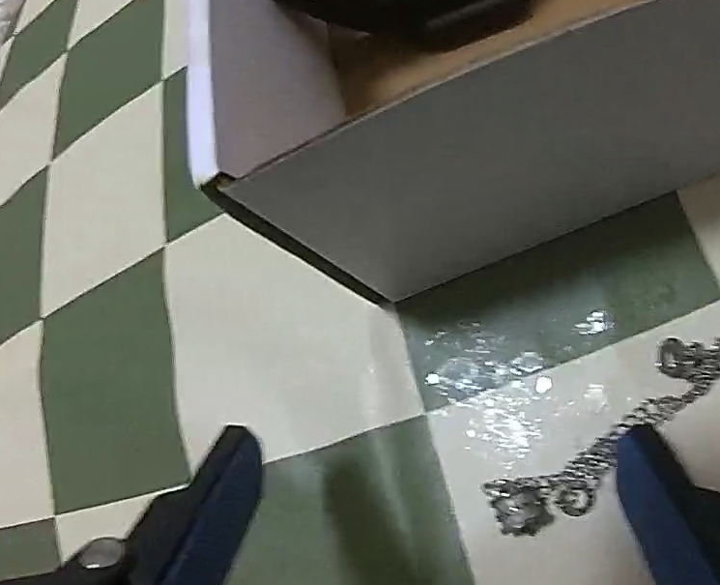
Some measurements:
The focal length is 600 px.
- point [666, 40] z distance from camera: 8 centimetres.
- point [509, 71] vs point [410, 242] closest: Point [509, 71].
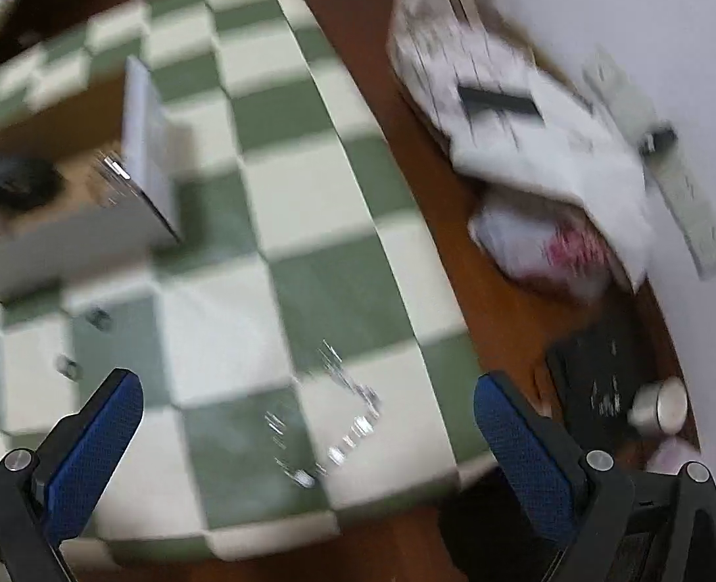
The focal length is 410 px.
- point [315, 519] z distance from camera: 21 centimetres.
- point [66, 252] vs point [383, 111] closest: Point [66, 252].
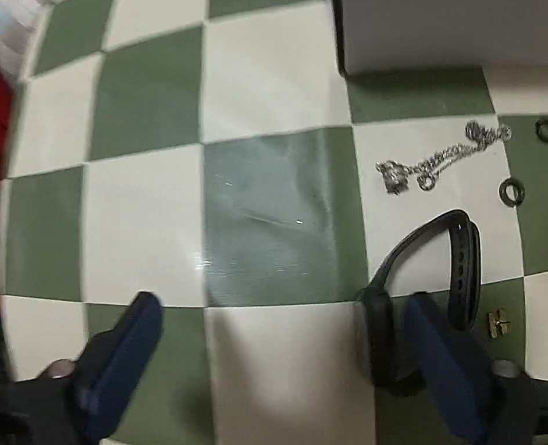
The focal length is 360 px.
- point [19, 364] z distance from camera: 18 centimetres.
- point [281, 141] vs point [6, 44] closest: Point [281, 141].
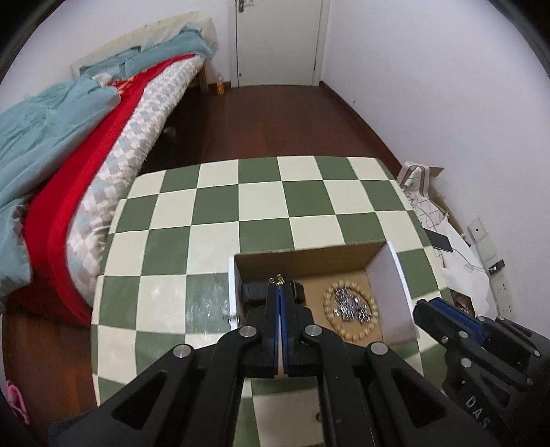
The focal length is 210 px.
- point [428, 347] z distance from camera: 21 centimetres.
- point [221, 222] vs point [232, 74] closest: Point [221, 222].
